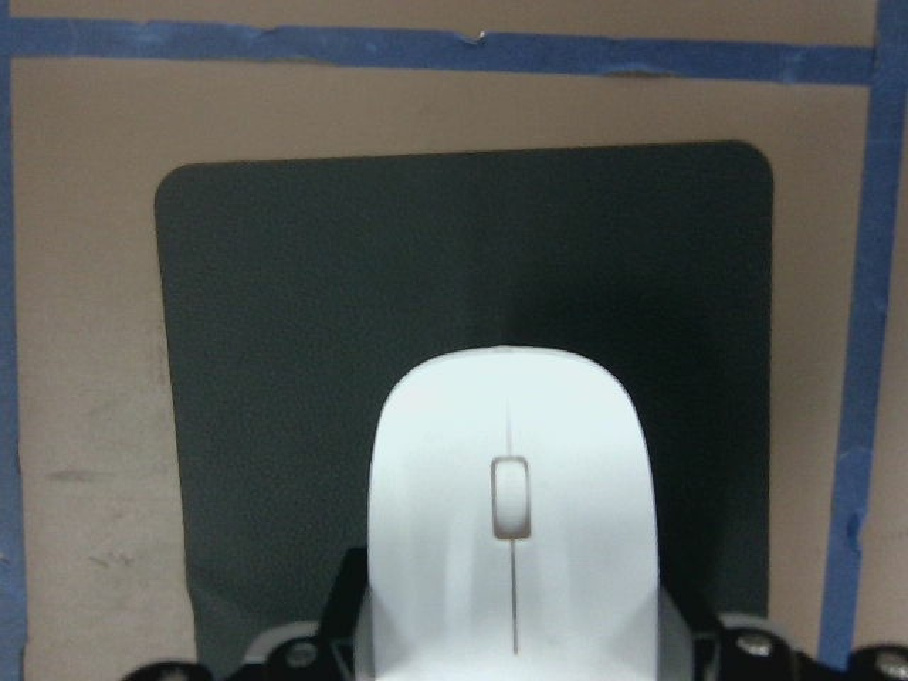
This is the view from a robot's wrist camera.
distance from fingertips to the mouse at <515, 549>? A rough figure will do. 4 cm
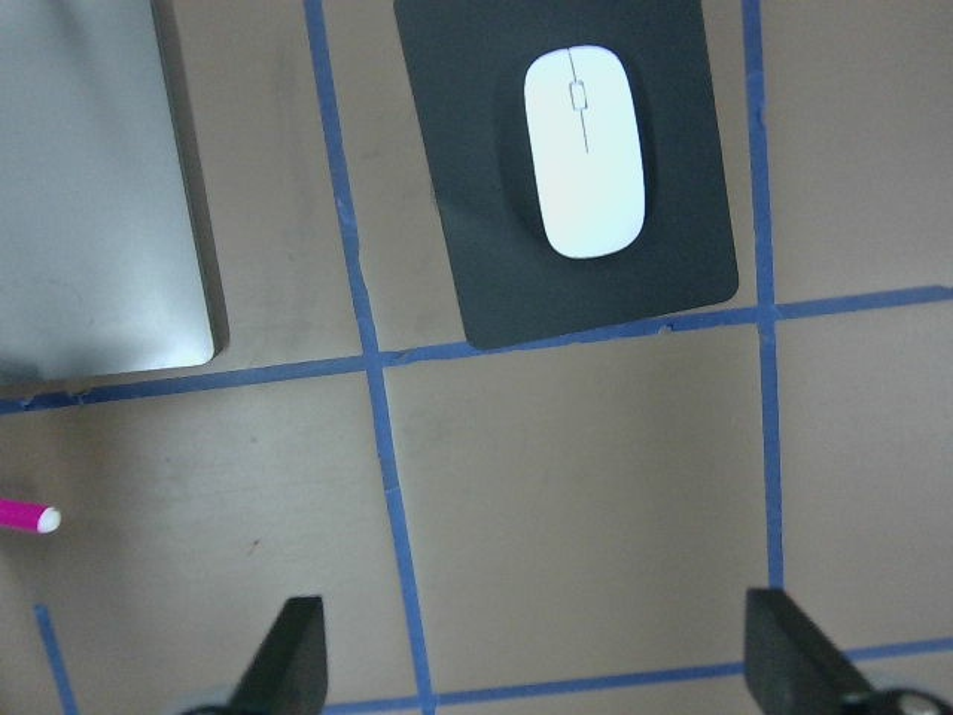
distance from fingertips to the mouse at <577, 93>? A rough figure will do. 29 cm
